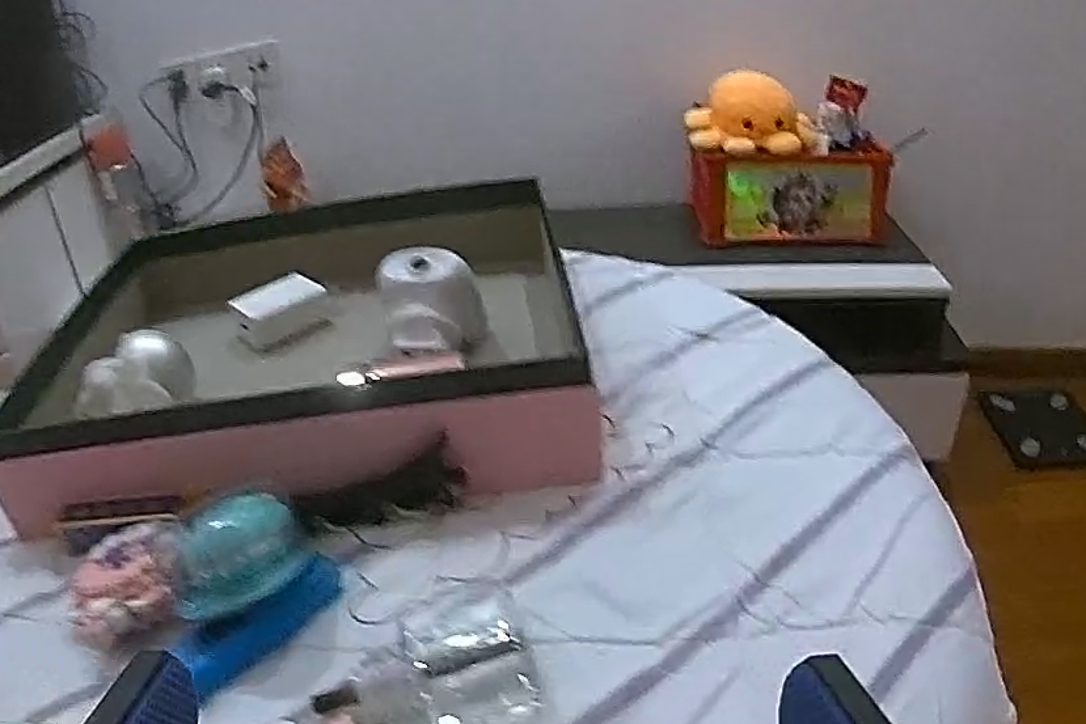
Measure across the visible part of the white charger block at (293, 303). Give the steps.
Actual size ≈ 5.7 cm
Edge pixels: (239, 328), (327, 289)
Size in the image = √((327 - 239)² + (328 - 289)²) = 96 px
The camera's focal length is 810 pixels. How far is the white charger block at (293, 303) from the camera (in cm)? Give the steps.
Distance from the camera = focal length · actual size / size in the image = 810 · 5.7 / 96 = 48.1 cm
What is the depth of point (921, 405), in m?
1.197
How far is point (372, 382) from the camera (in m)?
0.312
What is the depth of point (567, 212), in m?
1.453
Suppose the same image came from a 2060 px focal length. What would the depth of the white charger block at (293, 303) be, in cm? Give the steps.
Distance from the camera = focal length · actual size / size in the image = 2060 · 5.7 / 96 = 122.3 cm
